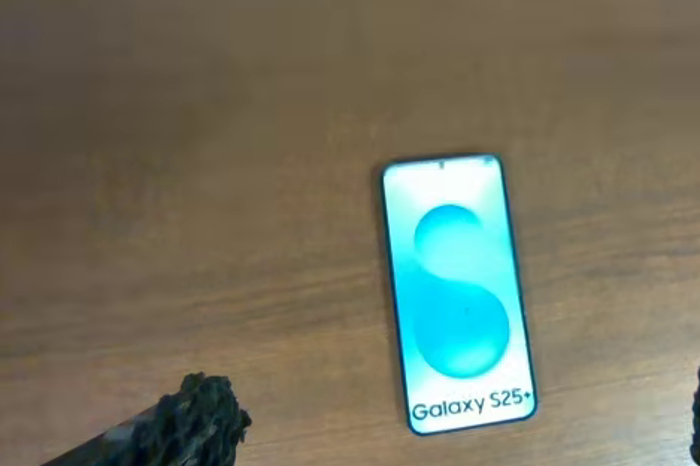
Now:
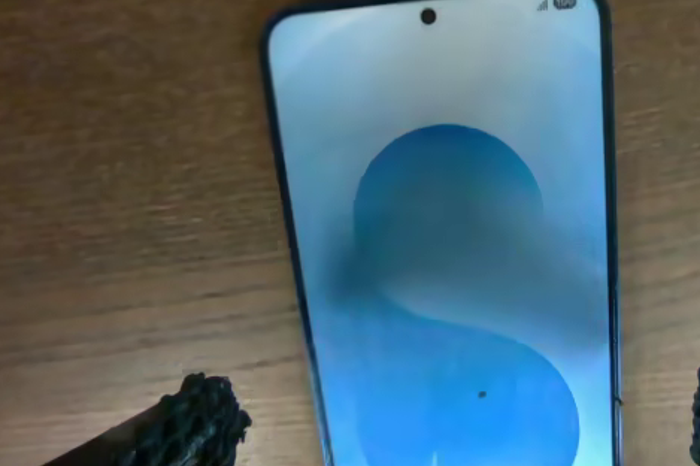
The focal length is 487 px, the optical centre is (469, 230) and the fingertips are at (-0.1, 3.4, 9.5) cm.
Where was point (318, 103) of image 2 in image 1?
[402, 197]
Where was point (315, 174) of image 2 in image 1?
[400, 223]
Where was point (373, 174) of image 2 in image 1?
[422, 222]
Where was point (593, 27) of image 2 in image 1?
[497, 170]
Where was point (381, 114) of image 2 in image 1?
[425, 201]
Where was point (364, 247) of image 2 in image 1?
[419, 250]
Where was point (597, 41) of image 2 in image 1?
[499, 175]
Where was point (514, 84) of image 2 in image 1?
[472, 188]
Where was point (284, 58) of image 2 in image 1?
[389, 182]
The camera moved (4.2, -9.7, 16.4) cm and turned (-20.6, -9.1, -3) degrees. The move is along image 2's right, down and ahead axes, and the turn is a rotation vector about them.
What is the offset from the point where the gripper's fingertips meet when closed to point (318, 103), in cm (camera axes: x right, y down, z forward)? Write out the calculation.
In image 1: (402, 197)
Lens distortion: small
Without the rotation = (402, 197) rotated by (20.6, 9.1, 3) degrees = (485, 7)
Disparity in x = 485 - 318 = 167 px
Pixels from centre = 485 - 469 = 16 px
Depth = (focal length * move right - pixels from centre * move ahead) / disparity = (487 * 4.2 - 16 * 16.4) / 167 = (2045.4 - 262.4) / 167 = 1783 / 167 = 10.7 cm
Right of the camera = (x - centre x) * depth / focal length = (318 - 469) * 10.7 / 487 = -3.3 cm
Down from the camera = (y - centre y) * depth / focal length = (103 - 230) * 10.7 / 487 = -2.8 cm
Offset = (right, down, depth) - fingertips = (-3.3, -2.8, 10.7) - (-0.1, 3.4, 9.5) = (-3.2, -6.2, 1.2) cm
Would closing now pinch that exact spot? no
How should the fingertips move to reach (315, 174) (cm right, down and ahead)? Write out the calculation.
In image 1: (400, 223)
Lens distortion: small
Without the rotation = (400, 223) rotated by (20.6, 9.1, 3) degrees = (482, 38)
Disparity in x = 482 - 315 = 167 px
Pixels from centre = 482 - 469 = 13 px
Depth = (focal length * move right - pixels from centre * move ahead) / disparity = (487 * 4.2 - 13 * 16.4) / 167 = (2045.4 - 213.2) / 167 = 1832.2 / 167 = 11.0 cm
Right of the camera = (x - centre x) * depth / focal length = (315 - 469) * 11.0 / 487 = -3.5 cm
Down from the camera = (y - centre y) * depth / focal length = (174 - 230) * 11.0 / 487 = -1.3 cm
Offset = (right, down, depth) - fingertips = (-3.5, -1.3, 11.0) - (-0.1, 3.4, 9.5) = (-3.4, -4.7, 1.5) cm
Would closing now pinch that exact spot? no
